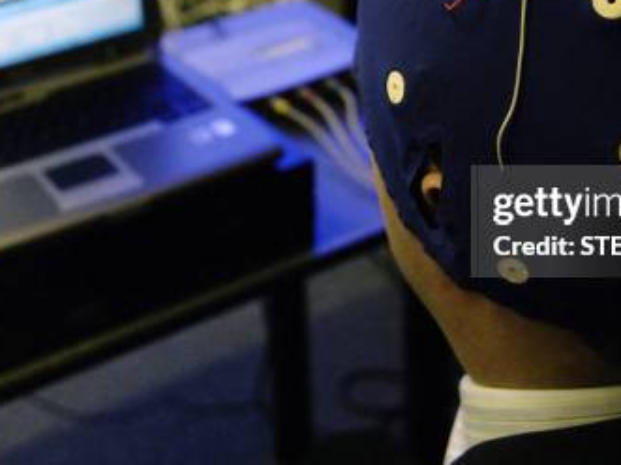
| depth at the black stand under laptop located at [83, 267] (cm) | 145.7 |
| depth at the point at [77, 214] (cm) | 144.3 |
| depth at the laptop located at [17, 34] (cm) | 157.4 |
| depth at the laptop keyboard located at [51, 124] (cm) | 156.5 |
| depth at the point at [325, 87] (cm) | 179.2 |
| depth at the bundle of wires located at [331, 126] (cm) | 175.1 |
